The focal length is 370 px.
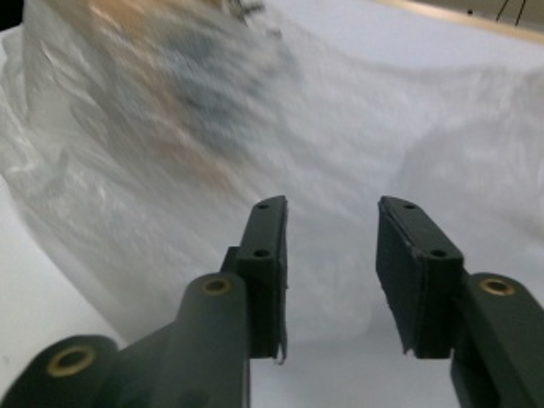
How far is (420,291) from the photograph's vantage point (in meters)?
0.071

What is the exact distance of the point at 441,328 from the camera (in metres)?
0.071

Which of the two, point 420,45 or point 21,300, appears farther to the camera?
point 420,45

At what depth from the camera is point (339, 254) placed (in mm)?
206

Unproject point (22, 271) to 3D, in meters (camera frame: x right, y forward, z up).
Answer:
(-0.151, 0.235, -0.041)

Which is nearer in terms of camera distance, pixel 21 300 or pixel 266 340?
pixel 266 340

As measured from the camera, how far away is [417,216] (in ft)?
0.284

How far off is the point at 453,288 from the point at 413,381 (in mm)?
116

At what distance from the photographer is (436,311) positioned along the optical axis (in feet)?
0.232

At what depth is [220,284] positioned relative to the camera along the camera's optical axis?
0.236 ft

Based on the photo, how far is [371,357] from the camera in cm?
17.2

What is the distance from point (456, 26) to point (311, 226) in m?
0.303

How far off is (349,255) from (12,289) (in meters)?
0.197

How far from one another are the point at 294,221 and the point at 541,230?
5.67 inches

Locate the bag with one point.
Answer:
[366, 135]

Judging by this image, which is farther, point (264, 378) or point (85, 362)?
point (264, 378)

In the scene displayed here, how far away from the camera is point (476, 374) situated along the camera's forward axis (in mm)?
60

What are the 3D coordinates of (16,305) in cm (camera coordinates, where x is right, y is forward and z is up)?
(-14.4, 21.9, -5.7)
